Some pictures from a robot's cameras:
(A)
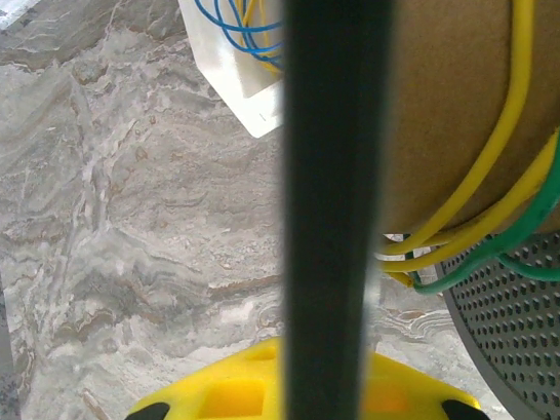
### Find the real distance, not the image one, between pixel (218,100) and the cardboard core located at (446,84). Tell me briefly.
Around 315 mm, point to point.

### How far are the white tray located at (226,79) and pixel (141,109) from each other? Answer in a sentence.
I get 154 mm.

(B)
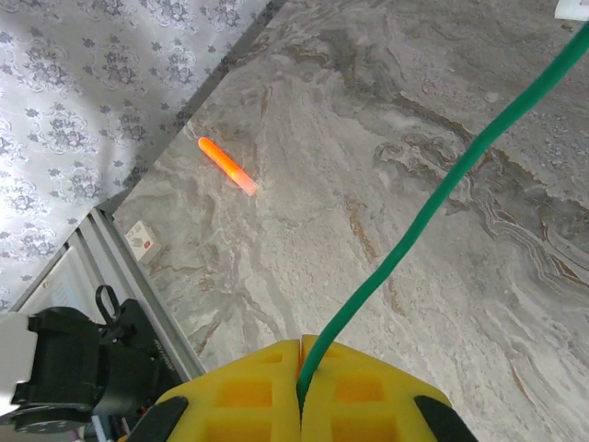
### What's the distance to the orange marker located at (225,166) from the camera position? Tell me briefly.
434 mm from the camera.

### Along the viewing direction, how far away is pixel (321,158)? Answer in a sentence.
I'd say 382 mm.

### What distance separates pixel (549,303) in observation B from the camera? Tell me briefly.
About 238 mm.

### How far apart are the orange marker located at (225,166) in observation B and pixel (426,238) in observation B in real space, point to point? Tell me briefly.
Straight line: 251 mm.

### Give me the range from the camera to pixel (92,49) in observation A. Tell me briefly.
433 mm from the camera.

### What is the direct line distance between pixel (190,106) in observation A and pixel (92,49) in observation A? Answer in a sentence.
The distance is about 154 mm.

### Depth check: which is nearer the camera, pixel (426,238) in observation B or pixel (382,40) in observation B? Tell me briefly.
Pixel (426,238) in observation B.

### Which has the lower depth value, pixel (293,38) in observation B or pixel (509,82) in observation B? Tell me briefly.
Going with pixel (509,82) in observation B.

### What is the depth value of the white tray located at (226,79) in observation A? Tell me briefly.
277 mm, roughly.

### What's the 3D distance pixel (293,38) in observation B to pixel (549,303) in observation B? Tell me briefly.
Somewhere around 432 mm.

